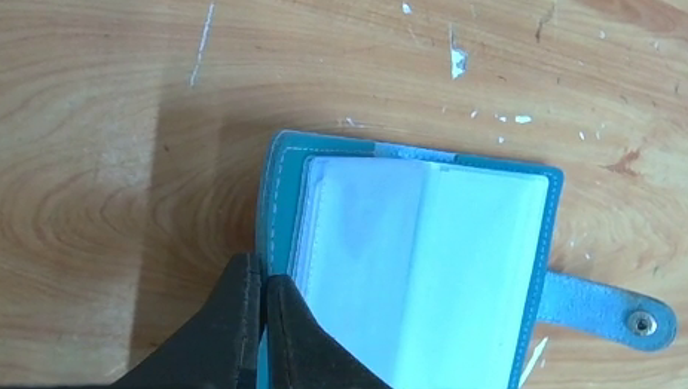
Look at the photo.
Guess how far the spot at 508,162 is from the lens. Use meters. Just the number.
0.239
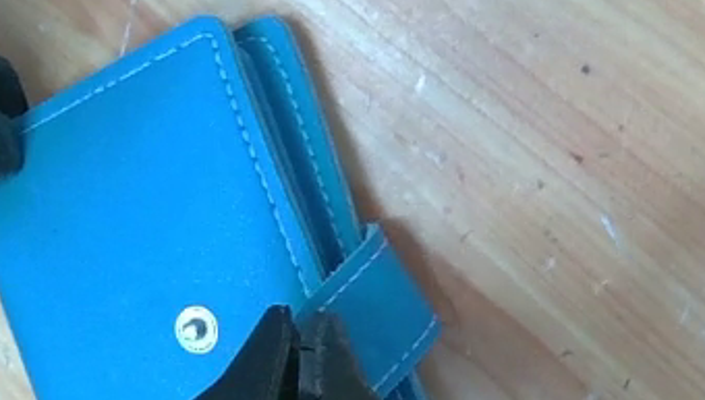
Guess how far the spot at 212,148 is from the lens. Use meters. Just the number.
0.163
